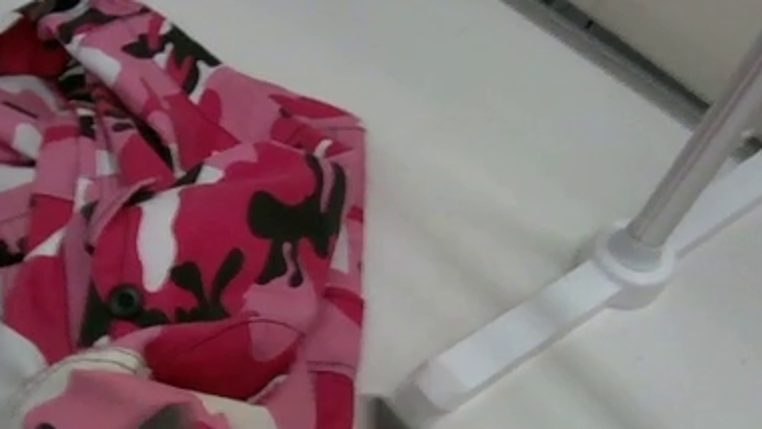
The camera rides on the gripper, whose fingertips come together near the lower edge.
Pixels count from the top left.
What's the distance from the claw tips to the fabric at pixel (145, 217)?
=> roughly 0.295 metres
